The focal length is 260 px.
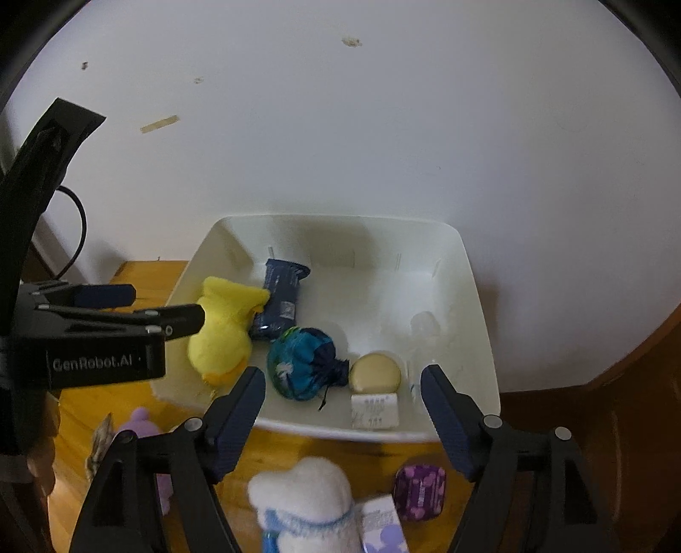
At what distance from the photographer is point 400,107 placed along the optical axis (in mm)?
195

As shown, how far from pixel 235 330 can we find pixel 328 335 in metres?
0.10

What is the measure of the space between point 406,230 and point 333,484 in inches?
10.70

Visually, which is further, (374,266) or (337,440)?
(374,266)

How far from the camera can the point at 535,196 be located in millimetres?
233

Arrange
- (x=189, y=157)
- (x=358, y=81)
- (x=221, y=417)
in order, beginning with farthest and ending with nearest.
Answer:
(x=189, y=157) > (x=358, y=81) > (x=221, y=417)

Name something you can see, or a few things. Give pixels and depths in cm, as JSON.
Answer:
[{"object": "round tin", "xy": [376, 373], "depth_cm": 23.6}, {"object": "small white box", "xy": [375, 411], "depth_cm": 21.5}]

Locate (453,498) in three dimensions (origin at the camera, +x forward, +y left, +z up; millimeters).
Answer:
(185, -109, -202)

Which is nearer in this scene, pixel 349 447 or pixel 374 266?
pixel 349 447

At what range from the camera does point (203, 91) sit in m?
0.18

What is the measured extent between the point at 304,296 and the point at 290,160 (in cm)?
16.3

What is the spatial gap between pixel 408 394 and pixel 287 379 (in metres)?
0.12

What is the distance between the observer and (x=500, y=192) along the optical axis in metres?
0.24

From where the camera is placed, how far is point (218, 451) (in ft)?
0.20

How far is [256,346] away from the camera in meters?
0.28

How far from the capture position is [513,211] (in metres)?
0.26

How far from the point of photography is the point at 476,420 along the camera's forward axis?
0.07 m

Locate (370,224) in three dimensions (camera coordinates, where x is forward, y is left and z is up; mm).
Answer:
(300, -31, 82)
